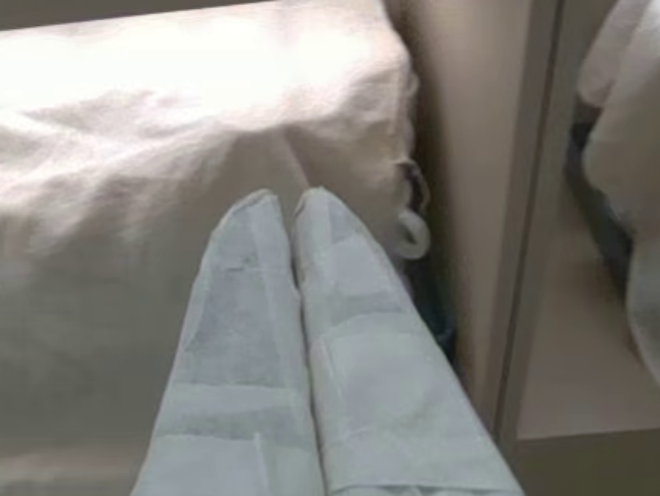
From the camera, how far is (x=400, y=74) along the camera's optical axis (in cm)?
77.8

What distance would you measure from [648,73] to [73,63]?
0.44 m

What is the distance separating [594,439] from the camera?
808 millimetres

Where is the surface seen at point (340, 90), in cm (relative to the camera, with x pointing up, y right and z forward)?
(11.7, 0.6, 76.0)

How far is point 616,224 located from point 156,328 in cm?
42.6

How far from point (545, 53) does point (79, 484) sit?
0.47 m

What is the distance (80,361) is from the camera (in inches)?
29.97

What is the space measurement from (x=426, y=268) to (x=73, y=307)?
0.908ft

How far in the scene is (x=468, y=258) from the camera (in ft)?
2.44

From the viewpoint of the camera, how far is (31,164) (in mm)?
749

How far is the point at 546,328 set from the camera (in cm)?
87.6

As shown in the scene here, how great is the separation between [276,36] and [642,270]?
1.159ft

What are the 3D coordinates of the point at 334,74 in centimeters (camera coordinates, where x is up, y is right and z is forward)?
(13.0, 0.2, 77.0)

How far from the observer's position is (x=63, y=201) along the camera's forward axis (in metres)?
0.73

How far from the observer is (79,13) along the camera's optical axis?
19.77 inches

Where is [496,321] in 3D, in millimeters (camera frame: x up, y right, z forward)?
(-50, 112, 706)

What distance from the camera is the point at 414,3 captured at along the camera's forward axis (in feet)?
2.70

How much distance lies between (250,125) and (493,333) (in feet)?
0.74
